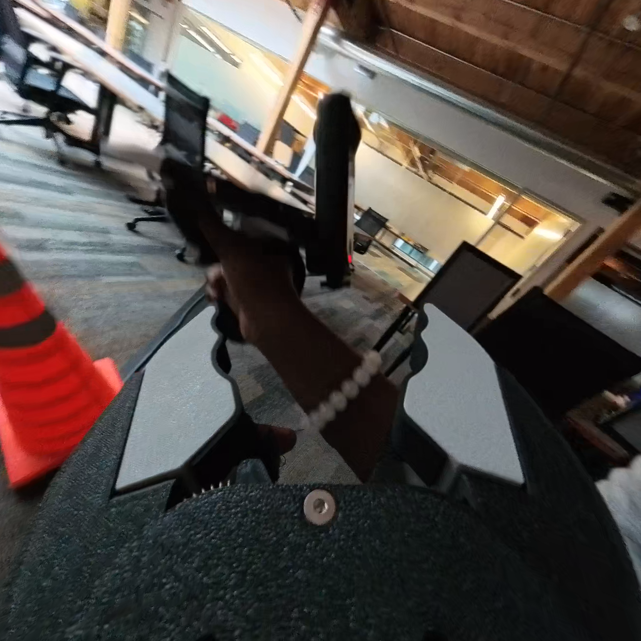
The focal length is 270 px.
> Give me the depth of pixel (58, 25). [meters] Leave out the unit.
4.26
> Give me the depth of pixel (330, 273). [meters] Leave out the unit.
0.20
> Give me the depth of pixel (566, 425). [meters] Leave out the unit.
1.11
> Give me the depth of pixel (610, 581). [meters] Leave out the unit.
0.04
